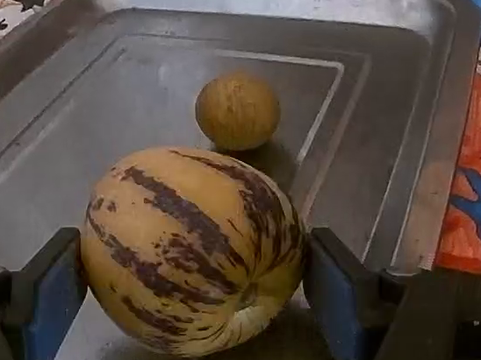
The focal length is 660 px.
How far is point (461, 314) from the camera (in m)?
0.081
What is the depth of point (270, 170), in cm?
21.5
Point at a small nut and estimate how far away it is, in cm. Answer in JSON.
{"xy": [237, 110], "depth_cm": 21.2}
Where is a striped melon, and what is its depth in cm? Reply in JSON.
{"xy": [193, 249], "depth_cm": 11.7}
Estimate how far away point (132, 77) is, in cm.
27.6
